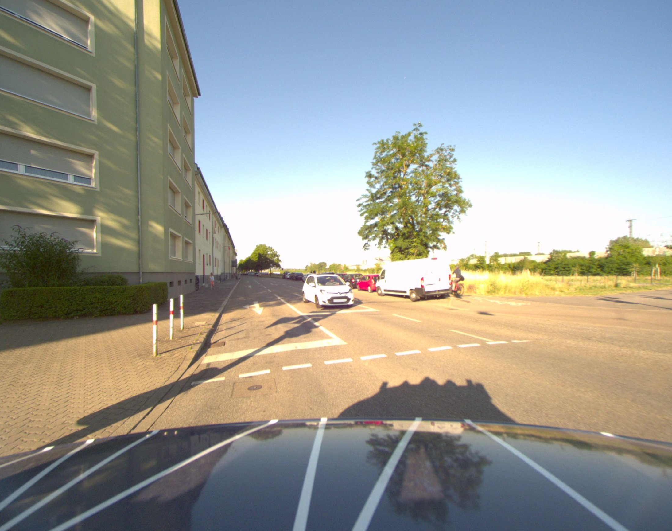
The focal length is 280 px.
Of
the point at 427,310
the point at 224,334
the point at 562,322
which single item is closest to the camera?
the point at 224,334

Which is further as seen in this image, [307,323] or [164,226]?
[164,226]

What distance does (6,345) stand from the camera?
6245 millimetres

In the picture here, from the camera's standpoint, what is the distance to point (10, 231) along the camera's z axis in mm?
10179

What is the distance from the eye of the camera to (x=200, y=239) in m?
28.1

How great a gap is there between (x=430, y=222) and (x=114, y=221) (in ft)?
77.6

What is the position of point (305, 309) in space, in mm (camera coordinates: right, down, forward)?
(-1344, 1981, 12298)

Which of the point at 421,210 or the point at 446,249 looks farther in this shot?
the point at 446,249

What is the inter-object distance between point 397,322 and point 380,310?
309 centimetres

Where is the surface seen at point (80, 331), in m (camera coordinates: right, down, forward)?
(-7.49, 1.95, 7.82)

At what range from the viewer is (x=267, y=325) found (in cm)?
920

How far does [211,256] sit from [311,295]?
28.1 meters

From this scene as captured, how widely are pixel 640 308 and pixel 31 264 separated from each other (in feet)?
74.9

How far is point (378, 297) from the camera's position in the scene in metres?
20.1

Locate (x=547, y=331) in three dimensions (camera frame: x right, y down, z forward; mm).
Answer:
(5956, 1873, 8070)

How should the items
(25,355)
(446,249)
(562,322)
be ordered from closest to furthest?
(25,355) → (562,322) → (446,249)

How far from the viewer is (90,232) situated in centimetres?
1207

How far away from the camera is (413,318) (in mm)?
9898

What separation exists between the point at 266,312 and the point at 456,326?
24.4 ft

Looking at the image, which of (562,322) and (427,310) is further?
(427,310)

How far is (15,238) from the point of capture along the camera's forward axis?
10.3m

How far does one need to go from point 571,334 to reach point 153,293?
14.7m

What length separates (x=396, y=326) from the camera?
27.6 feet
